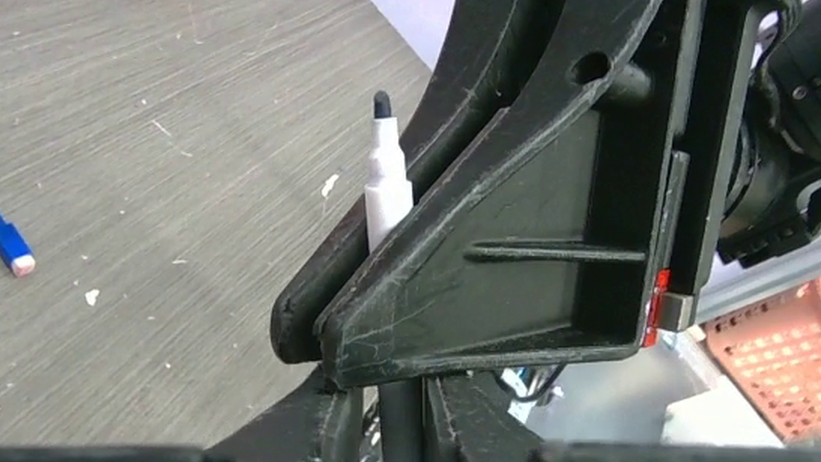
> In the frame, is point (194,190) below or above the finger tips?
above
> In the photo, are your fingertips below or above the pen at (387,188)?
below
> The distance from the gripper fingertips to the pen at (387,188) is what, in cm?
5.3cm
